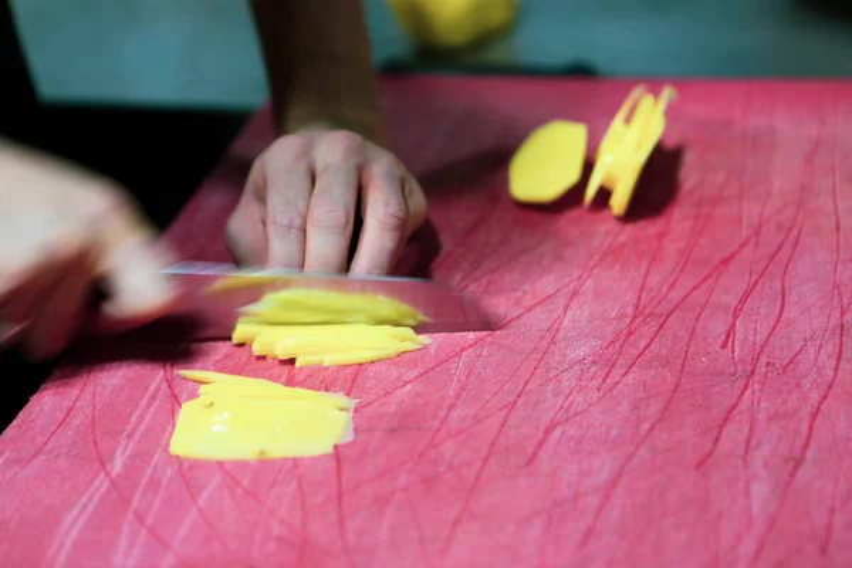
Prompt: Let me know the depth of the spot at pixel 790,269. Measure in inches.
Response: That's 24.8 in.

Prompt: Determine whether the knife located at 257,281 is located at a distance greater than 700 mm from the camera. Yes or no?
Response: no

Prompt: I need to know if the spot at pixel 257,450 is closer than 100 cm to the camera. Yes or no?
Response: yes

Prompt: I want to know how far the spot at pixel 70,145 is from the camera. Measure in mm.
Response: It's roughly 847 mm from the lens.

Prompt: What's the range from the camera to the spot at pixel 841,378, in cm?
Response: Approximately 56.4 cm.

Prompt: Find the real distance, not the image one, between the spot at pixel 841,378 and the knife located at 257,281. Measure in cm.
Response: Approximately 26.4 cm.

